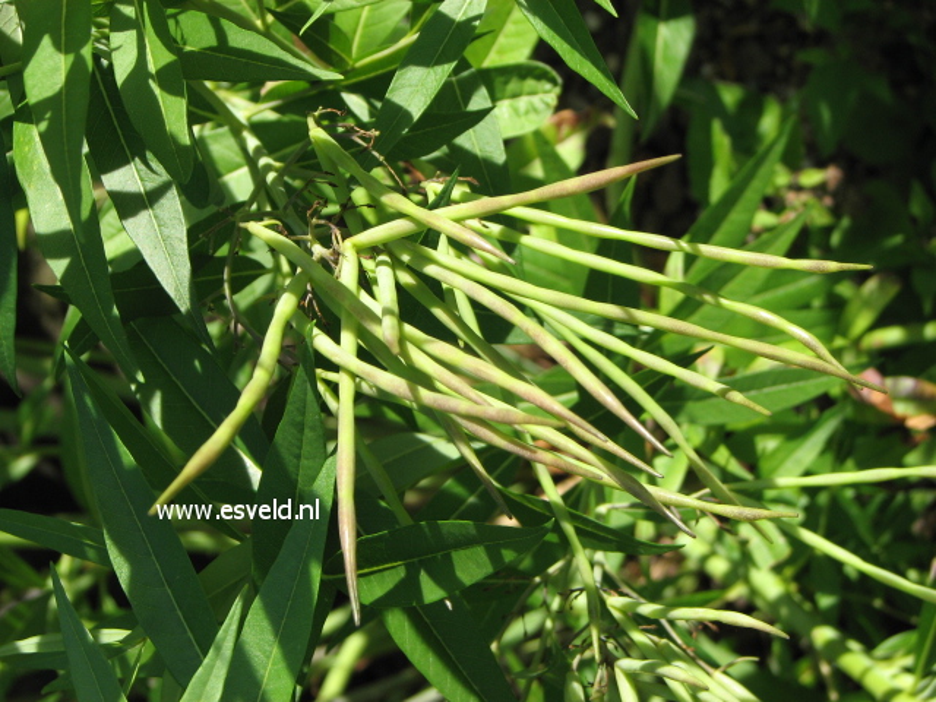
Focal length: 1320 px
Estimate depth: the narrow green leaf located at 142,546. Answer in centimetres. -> 30.7 cm.
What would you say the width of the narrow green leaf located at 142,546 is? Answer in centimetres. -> 1.6 cm.
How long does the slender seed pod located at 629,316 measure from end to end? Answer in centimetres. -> 10.1 cm.
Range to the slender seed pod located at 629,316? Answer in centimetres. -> 26.2 cm.
